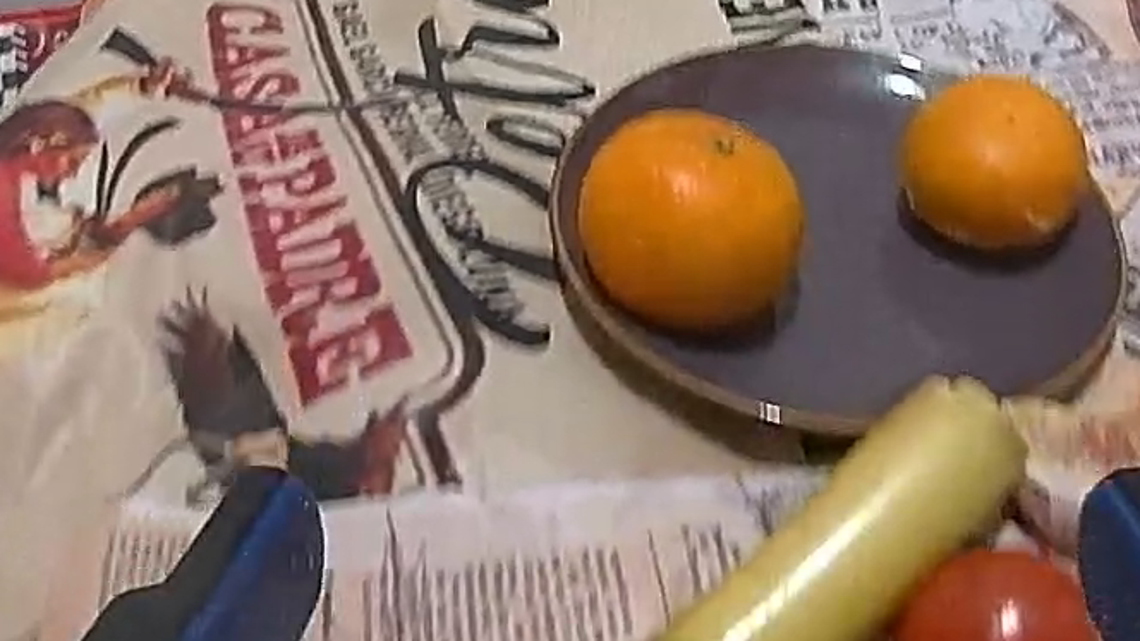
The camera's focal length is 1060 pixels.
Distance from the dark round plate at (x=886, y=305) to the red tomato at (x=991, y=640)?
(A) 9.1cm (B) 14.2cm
(B)
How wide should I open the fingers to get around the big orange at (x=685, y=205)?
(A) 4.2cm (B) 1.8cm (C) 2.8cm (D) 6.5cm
(D)
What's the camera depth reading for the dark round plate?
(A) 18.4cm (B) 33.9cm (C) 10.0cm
(B)
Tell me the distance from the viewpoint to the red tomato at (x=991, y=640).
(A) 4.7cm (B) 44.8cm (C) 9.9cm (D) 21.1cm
(D)
